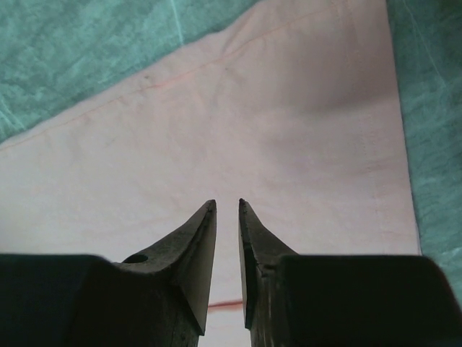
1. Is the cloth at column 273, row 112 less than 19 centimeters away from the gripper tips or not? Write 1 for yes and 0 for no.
1
